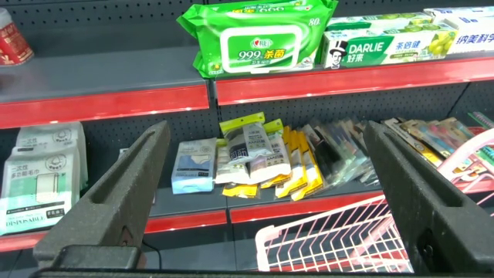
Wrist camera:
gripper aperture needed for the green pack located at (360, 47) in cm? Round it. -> 6
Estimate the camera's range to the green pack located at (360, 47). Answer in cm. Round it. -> 41
